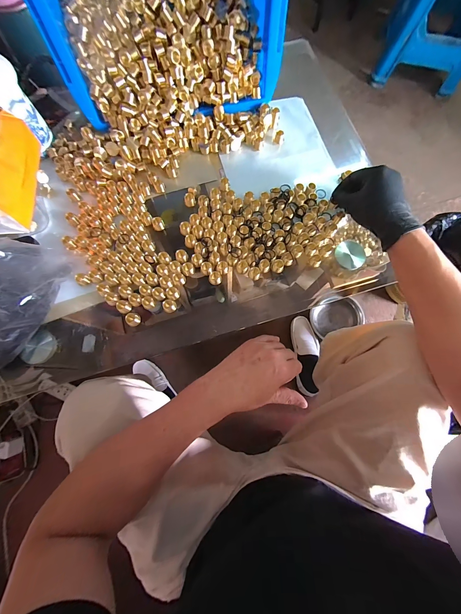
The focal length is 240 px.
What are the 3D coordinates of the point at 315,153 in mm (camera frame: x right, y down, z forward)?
(170, -304, 477)

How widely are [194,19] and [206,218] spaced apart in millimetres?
327

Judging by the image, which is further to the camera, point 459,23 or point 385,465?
point 459,23

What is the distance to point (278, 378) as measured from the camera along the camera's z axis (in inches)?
12.36

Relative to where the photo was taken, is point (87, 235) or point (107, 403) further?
point (87, 235)

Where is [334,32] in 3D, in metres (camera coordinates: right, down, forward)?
(0.602, -1.589, 1.387)

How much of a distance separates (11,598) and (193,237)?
45.6 centimetres

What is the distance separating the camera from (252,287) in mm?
864

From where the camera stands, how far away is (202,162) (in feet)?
1.587

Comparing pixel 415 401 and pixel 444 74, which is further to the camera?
pixel 444 74

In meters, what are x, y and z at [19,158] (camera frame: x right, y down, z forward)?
(-0.296, -0.208, 0.337)

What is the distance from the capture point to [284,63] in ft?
1.890

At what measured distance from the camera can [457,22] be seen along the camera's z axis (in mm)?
1131

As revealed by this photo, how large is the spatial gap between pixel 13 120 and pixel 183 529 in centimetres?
63.8

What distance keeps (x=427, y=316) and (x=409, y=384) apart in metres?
0.103

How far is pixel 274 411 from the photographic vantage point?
2.726 feet

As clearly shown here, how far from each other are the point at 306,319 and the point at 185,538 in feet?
2.201

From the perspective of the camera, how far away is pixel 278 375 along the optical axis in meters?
0.313

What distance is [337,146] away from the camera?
1.582 feet

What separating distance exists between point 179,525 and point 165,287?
0.357m

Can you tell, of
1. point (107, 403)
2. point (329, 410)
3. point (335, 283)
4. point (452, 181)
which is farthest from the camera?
point (452, 181)

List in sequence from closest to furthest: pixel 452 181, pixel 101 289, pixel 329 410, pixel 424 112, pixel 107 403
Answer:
1. pixel 107 403
2. pixel 101 289
3. pixel 329 410
4. pixel 452 181
5. pixel 424 112

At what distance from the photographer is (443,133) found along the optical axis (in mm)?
1104
